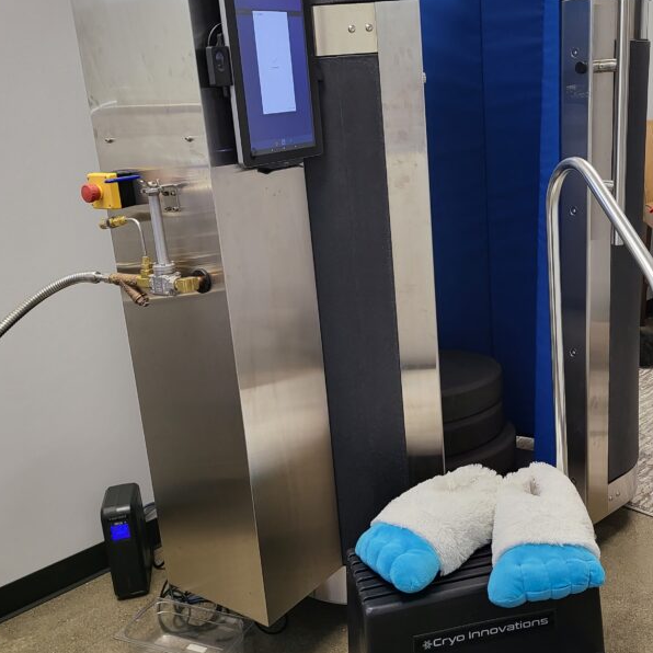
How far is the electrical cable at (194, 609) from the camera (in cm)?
207.4
